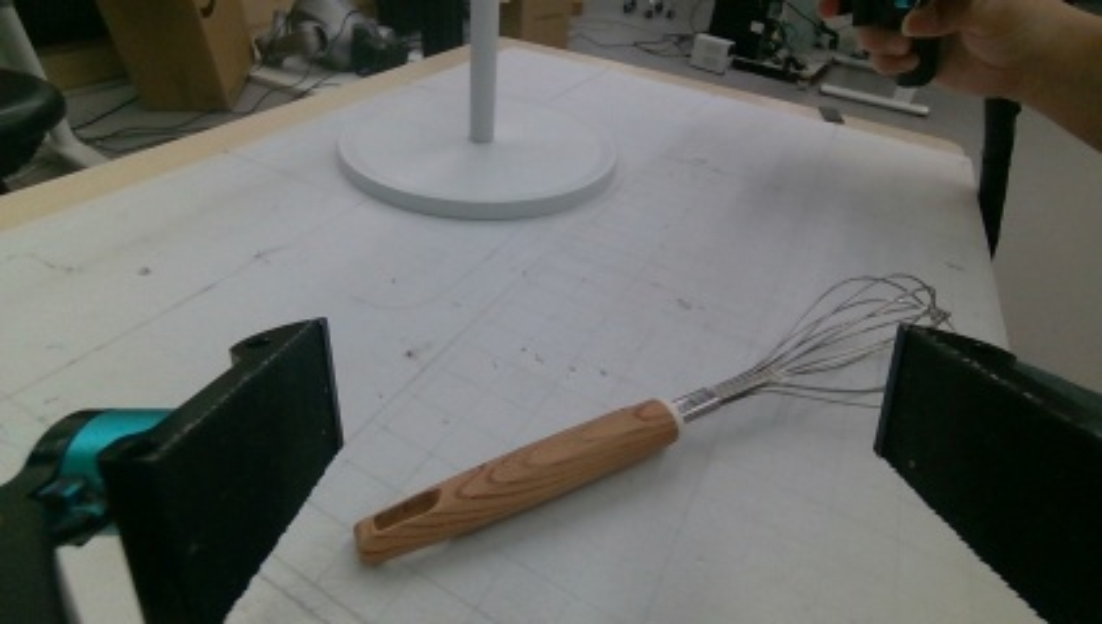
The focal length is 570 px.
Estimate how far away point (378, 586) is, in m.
0.18
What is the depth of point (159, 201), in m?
0.35
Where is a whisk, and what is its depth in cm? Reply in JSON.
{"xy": [848, 326], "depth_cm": 31.0}
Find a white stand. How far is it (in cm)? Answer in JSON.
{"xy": [518, 162], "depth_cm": 40.8}
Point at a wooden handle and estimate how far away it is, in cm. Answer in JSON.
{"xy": [599, 448], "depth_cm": 20.6}
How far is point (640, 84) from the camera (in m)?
0.63
